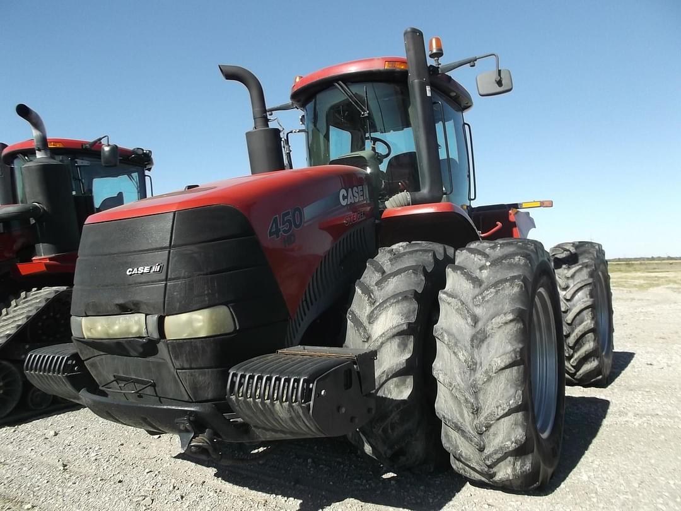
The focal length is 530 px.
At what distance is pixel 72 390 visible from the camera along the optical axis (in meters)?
2.63

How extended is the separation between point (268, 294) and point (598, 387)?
3.39m

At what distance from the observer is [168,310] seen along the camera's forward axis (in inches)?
84.4

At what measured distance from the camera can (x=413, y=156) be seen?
384 centimetres

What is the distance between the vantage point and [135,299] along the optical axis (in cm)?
220

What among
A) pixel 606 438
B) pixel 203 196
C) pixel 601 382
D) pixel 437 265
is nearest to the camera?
pixel 203 196

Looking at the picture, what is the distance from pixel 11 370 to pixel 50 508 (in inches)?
92.8

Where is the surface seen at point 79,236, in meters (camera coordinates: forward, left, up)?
(5.32, 2.63, 0.19)

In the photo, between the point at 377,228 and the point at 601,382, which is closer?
the point at 377,228

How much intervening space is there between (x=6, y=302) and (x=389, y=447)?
173 inches

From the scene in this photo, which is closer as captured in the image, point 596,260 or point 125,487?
point 125,487

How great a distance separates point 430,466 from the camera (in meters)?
2.64

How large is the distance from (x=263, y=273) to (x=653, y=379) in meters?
4.00

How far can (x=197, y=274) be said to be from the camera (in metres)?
2.14

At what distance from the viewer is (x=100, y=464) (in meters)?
3.30

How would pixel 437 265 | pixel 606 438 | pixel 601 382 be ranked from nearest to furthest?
pixel 437 265, pixel 606 438, pixel 601 382

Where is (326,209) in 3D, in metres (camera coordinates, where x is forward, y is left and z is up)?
(2.75, 0.07, 0.24)

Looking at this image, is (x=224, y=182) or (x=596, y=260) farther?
(x=596, y=260)

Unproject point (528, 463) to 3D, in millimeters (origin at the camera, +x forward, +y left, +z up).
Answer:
(2307, -820, -905)

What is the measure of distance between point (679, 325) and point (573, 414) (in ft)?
16.8

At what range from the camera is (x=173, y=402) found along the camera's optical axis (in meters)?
2.26

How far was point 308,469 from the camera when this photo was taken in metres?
2.94

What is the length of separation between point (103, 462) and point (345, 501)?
1.71 meters
